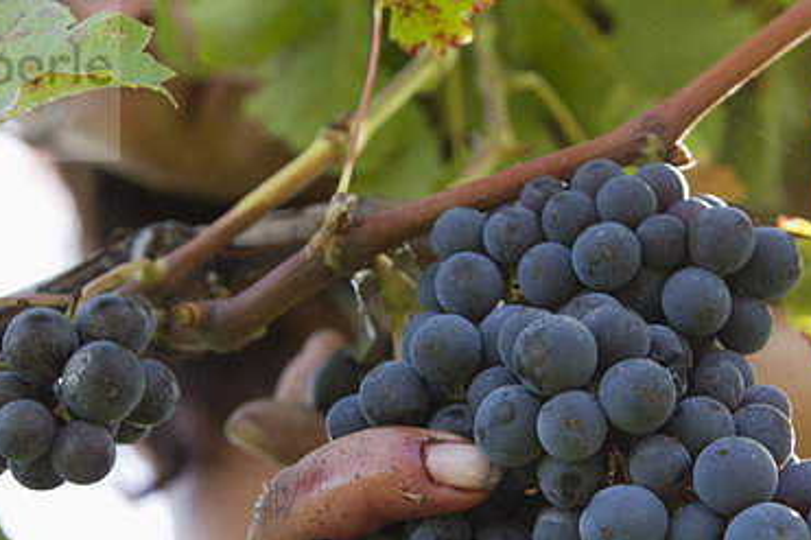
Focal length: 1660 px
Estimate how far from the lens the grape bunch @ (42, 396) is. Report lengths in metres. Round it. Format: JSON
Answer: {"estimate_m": 0.31}
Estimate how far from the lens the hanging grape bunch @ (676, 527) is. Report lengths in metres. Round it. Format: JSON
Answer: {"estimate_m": 0.28}
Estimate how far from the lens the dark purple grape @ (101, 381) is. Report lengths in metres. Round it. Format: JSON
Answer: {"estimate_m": 0.30}
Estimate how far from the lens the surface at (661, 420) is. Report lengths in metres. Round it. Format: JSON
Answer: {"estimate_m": 0.28}
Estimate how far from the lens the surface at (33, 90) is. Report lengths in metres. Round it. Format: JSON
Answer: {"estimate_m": 0.31}
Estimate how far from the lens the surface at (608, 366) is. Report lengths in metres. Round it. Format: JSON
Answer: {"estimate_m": 0.29}
